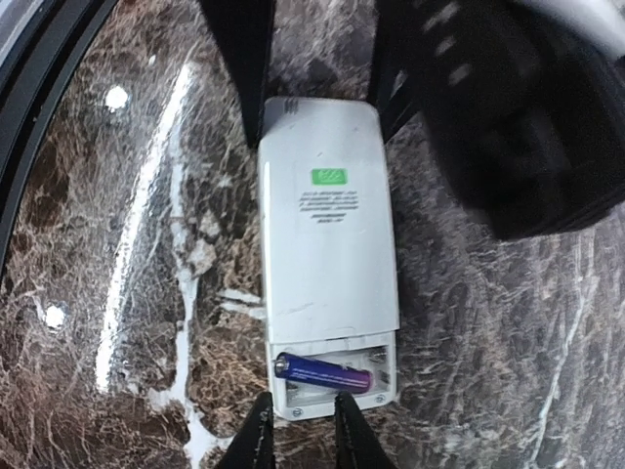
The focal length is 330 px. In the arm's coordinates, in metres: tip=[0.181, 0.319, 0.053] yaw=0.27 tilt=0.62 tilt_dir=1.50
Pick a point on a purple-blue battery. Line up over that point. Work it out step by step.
Purple-blue battery: pixel (296, 368)
Going straight down, the gripper lands at: (289, 383)
Gap right in the image ≈ 0.003 m
Gap up in the image ≈ 0.006 m
Image right, in the arm's axes = (cos(yaw), sin(yaw)) = (cos(0.27), sin(0.27)) = (0.964, 0.267)
Image up, in the arm's axes = (-sin(yaw), cos(yaw)) = (-0.267, 0.964)
Move = gap right * image right + gap up * image up = 0.003 * (0.964, 0.267) + 0.006 * (-0.267, 0.964) = (0.001, 0.007) m
New position = tip + move = (0.181, 0.319) + (0.001, 0.007) = (0.182, 0.326) m
Distance to move = sqrt(0.001^2 + 0.007^2) = 0.007 m
Already lined up (within 0.02 m)? 0.007 < 0.02, so yes
